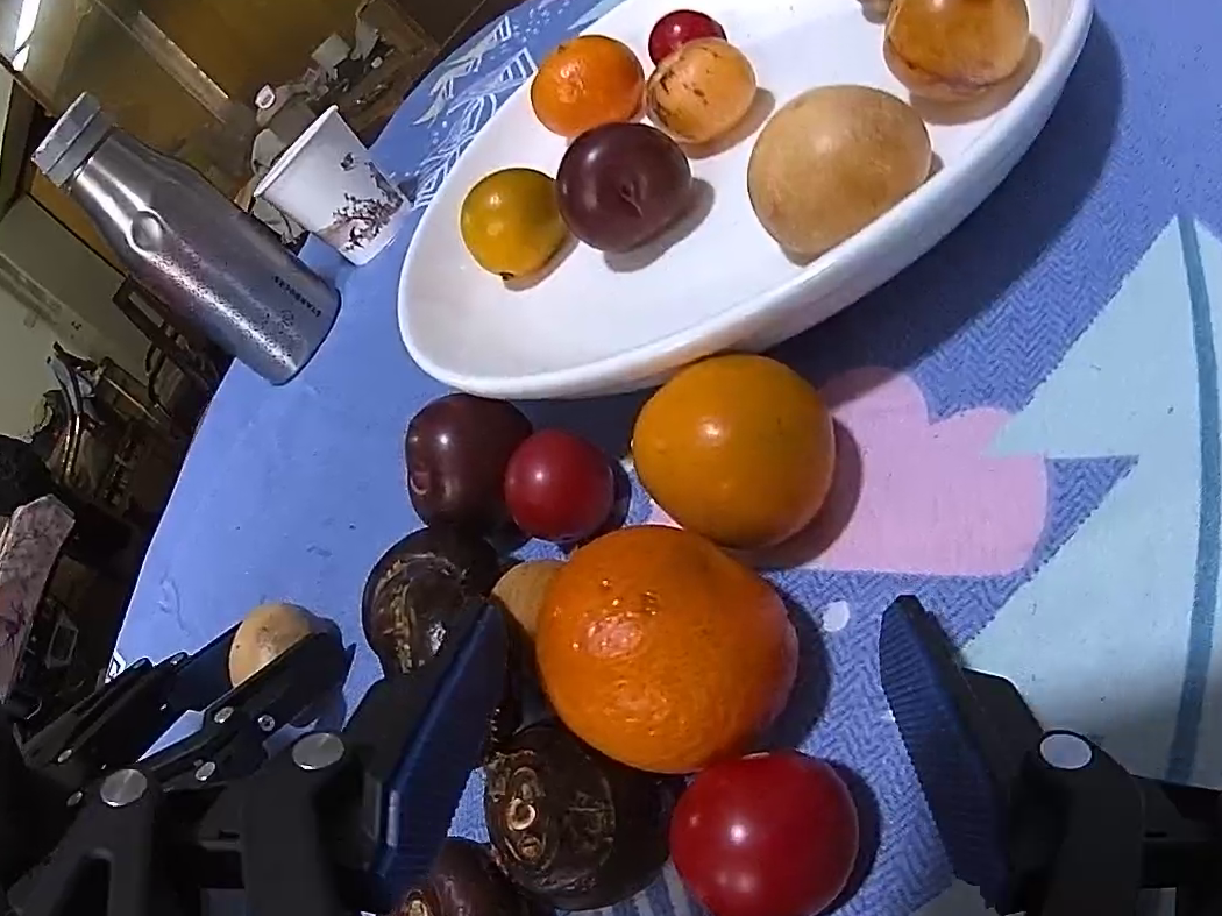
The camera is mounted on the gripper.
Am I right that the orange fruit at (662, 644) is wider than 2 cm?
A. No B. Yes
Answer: B.
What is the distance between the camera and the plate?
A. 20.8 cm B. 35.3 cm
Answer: A.
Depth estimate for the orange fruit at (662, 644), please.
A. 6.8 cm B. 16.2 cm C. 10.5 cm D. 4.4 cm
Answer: C.
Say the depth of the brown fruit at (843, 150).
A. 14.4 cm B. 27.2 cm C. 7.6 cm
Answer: A.
